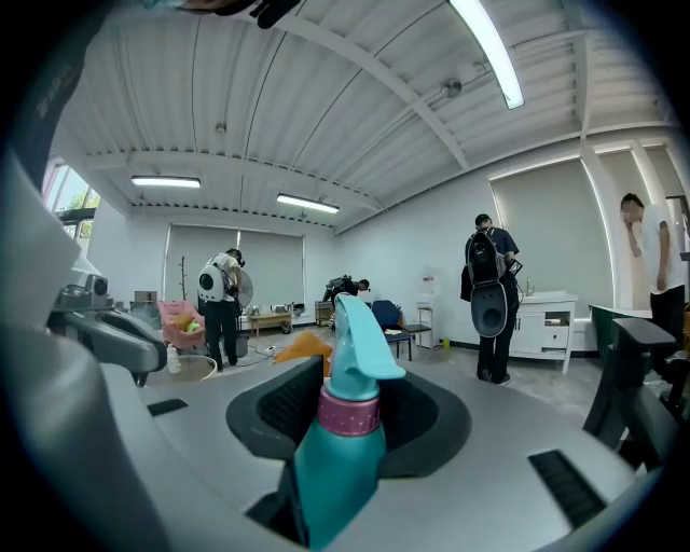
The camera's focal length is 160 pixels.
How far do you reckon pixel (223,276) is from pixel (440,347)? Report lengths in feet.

10.7 ft

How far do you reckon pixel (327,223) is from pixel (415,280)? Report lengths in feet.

10.1 ft

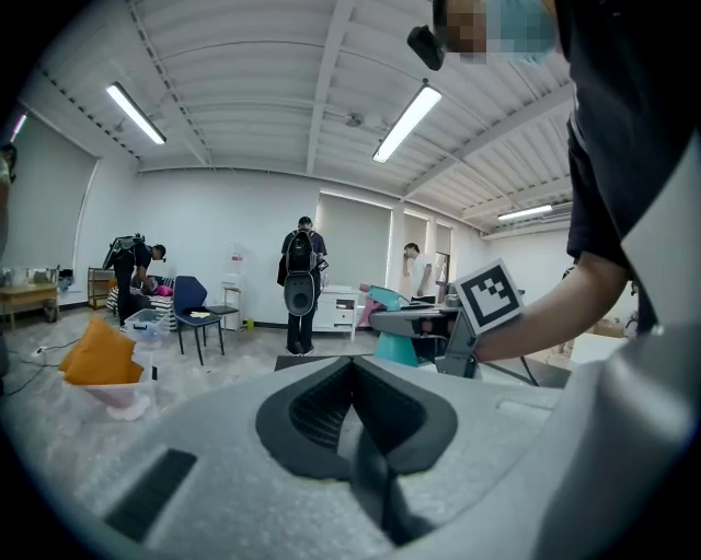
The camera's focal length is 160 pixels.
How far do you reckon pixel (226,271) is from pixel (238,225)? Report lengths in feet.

2.7 ft

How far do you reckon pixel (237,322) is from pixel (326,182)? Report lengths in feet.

9.5 ft

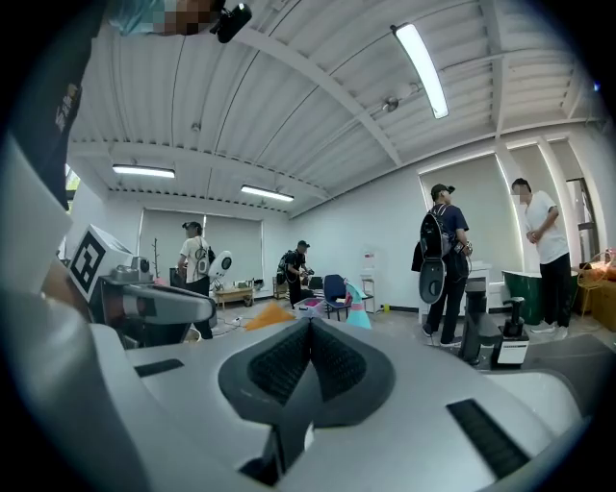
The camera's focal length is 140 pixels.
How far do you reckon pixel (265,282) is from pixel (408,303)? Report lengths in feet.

12.8 ft

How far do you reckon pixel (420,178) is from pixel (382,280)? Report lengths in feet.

7.0 ft

